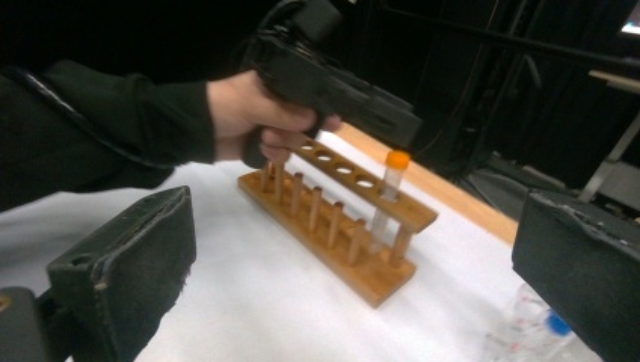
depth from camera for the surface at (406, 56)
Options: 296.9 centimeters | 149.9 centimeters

149.9 centimeters

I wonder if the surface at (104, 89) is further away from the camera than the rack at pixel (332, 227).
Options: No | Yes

No

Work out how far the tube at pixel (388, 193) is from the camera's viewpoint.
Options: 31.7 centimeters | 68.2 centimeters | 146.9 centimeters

31.7 centimeters

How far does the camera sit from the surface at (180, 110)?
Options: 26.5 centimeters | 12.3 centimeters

26.5 centimeters

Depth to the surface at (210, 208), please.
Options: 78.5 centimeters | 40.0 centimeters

40.0 centimeters

